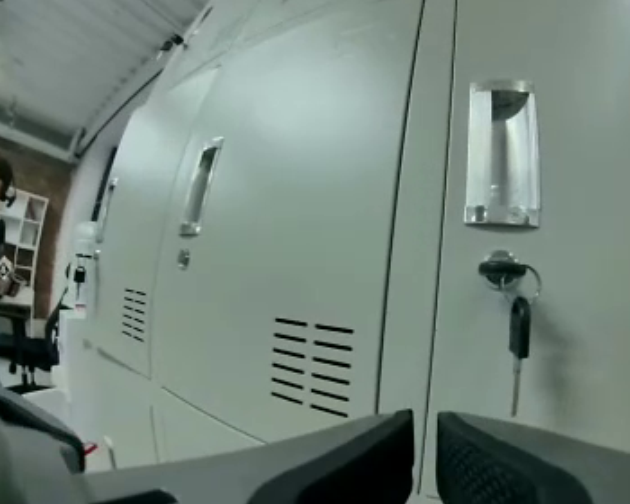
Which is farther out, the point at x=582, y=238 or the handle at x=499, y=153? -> The handle at x=499, y=153.
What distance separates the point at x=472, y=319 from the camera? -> 13.3 cm.
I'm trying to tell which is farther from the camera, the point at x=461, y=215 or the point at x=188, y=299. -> The point at x=188, y=299.
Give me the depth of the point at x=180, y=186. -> 34.7 cm.
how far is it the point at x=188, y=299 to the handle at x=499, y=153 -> 31.0 cm.
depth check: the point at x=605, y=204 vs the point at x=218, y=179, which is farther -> The point at x=218, y=179.
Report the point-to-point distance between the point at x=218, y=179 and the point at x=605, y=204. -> 33.7 cm.
